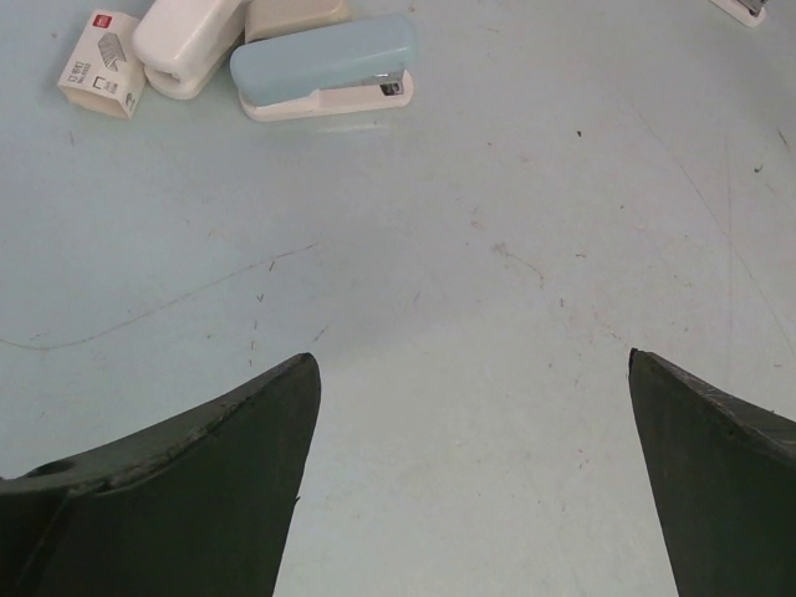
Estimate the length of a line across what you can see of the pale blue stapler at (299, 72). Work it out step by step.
Actual size ≈ 10.1 cm
Endpoints: (234, 80), (415, 58)
Apparent size = √((415 - 234)² + (80 - 58)²) = 182 px
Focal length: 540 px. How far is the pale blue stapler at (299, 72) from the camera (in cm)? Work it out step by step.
Distance = focal length · actual size / apparent size = 540 · 10.1 / 182 = 30.0 cm
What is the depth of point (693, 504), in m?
0.106
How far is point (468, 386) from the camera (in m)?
0.311
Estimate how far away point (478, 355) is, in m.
0.318
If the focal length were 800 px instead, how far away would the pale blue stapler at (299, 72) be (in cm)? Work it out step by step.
Distance = focal length · actual size / apparent size = 800 · 10.1 / 182 = 44.4 cm
